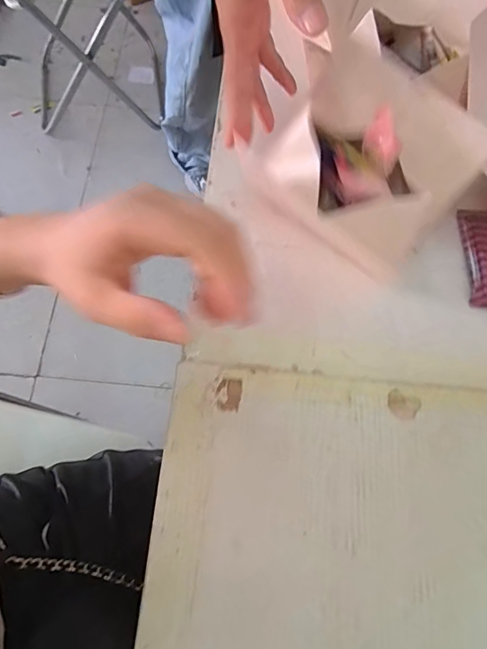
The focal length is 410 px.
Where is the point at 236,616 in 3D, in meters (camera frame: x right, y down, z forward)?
(-0.004, 0.198, 0.269)

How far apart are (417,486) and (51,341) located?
3.326 feet

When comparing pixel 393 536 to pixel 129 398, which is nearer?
pixel 393 536

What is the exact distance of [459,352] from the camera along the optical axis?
0.344m

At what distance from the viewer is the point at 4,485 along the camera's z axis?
46.1 centimetres

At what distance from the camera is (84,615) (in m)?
0.382

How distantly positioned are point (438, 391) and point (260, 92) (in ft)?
0.958

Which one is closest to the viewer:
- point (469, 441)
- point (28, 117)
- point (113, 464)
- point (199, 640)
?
point (199, 640)

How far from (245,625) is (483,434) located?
227mm

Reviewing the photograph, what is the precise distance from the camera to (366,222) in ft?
1.060

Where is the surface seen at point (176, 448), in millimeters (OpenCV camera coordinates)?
(-51, 94, 306)

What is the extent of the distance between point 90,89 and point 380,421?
4.721ft

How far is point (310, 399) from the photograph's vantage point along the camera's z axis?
0.322m

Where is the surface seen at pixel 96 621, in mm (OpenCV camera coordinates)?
(-141, 286, 384)

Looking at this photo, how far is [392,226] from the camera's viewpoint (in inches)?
12.77

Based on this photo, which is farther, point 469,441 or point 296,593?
point 469,441

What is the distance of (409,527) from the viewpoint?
0.292m

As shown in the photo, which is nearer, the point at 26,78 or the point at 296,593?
the point at 296,593

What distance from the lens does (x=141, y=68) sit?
54.40 inches

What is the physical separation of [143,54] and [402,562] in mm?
1627

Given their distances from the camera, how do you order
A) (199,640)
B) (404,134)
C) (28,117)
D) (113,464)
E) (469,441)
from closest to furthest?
(199,640) → (469,441) → (404,134) → (113,464) → (28,117)

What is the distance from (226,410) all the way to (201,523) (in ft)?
0.273

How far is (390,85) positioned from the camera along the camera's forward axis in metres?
0.340
